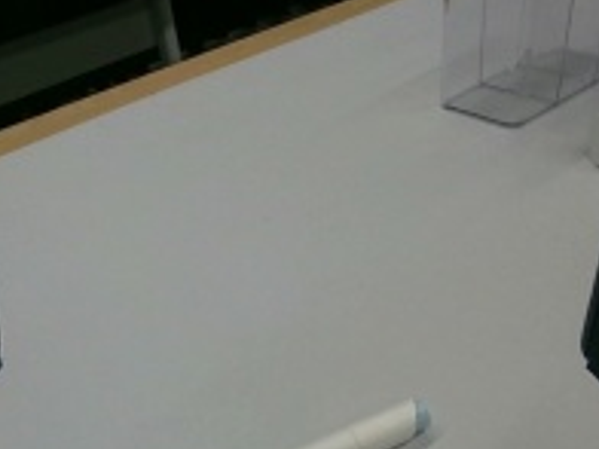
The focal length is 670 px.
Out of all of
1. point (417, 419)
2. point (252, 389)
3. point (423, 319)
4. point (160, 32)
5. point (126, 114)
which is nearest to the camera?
point (417, 419)

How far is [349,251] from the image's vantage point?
0.330 meters

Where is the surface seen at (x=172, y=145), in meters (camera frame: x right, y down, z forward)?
(-0.087, -0.054, 0.453)

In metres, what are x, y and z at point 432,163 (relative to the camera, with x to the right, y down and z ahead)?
(0.076, -0.035, 0.396)

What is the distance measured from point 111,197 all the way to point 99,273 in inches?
3.13

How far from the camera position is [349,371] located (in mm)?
262

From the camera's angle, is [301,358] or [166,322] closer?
[301,358]

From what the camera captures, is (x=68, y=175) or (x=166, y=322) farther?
(x=68, y=175)

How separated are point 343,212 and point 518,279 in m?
0.099

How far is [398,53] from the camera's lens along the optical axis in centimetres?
55.0

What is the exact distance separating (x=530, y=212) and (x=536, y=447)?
0.147 metres

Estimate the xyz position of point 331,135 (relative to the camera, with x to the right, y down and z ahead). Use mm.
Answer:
(20, -57, 440)

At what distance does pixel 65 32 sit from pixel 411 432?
1.789m

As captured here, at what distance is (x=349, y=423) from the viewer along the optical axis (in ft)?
0.789

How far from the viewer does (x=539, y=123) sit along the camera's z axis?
0.424 meters

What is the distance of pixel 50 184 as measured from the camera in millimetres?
424

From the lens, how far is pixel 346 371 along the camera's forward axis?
0.262m

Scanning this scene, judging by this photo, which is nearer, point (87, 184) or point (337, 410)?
point (337, 410)

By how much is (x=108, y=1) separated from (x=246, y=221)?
2017 millimetres

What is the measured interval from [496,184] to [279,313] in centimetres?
14.9

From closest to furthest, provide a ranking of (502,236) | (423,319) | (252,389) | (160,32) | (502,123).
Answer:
(252,389) < (423,319) < (502,236) < (502,123) < (160,32)

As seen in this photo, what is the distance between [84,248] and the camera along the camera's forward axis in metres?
0.355

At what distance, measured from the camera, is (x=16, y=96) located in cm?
175.5
